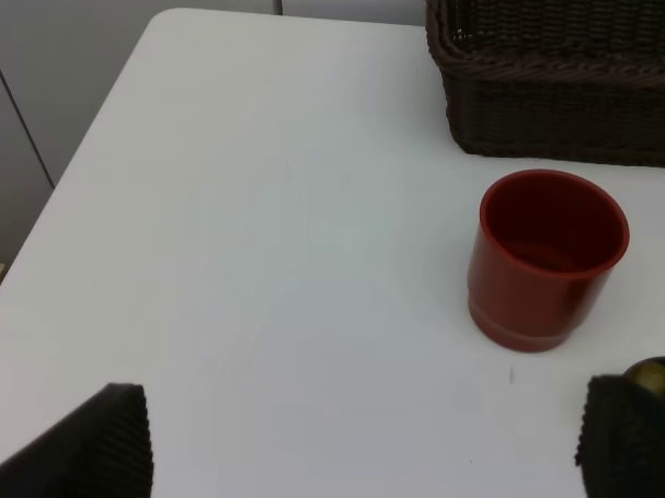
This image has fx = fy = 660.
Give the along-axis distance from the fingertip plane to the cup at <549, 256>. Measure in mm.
About 292 millimeters

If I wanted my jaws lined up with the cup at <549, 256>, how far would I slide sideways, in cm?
Right by 13.0 centimeters

